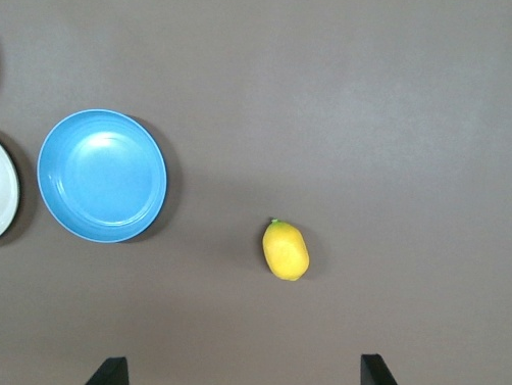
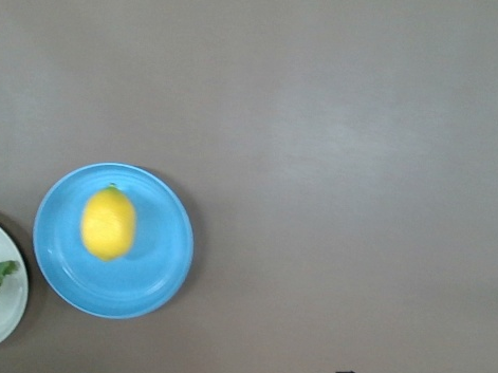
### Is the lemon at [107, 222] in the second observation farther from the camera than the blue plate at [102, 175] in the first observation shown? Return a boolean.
false

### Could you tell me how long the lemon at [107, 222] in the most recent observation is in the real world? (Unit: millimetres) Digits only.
87

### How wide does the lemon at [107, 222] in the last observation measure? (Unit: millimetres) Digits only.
61

